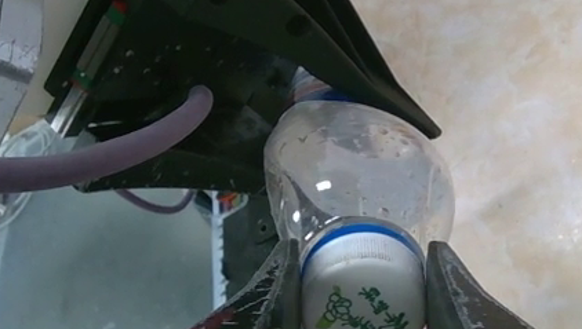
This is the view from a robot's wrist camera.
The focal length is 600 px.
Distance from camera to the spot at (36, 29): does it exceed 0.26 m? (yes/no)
No.
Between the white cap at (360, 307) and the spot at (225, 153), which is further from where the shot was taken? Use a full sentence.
Of the spot at (225, 153) and the white cap at (360, 307), the more distant from the viewpoint is the spot at (225, 153).
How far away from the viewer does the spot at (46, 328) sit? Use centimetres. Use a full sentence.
Measured from the camera, the spot at (46, 328) is 63.9 cm away.
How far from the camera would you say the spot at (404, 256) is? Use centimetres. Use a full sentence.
From the viewpoint of this photo, the spot at (404, 256) is 12.5 cm away.
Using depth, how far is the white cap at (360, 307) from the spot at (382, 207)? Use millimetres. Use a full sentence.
Between the white cap at (360, 307) and the spot at (382, 207), the distance is 55 mm.
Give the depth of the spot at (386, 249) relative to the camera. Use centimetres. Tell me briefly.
The spot at (386, 249) sits 12.5 cm from the camera.
